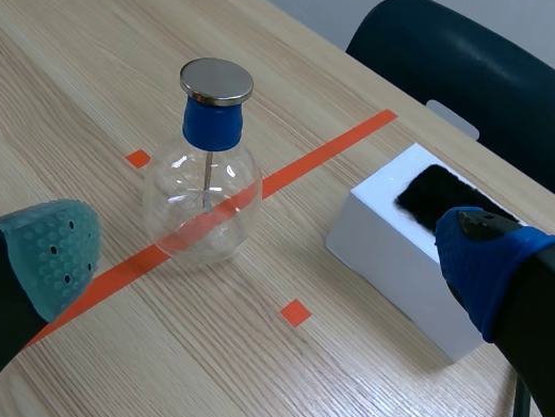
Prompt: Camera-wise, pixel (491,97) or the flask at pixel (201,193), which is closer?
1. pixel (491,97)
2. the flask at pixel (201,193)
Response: 2. the flask at pixel (201,193)

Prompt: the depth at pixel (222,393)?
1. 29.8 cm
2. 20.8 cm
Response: 1. 29.8 cm

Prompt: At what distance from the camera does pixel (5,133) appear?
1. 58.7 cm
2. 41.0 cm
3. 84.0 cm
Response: 2. 41.0 cm

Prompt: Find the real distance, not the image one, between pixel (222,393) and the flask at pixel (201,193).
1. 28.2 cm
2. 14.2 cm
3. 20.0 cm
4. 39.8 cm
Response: 2. 14.2 cm

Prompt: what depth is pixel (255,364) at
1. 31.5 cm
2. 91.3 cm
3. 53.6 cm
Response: 1. 31.5 cm

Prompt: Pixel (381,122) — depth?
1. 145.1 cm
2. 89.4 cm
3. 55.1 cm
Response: 3. 55.1 cm

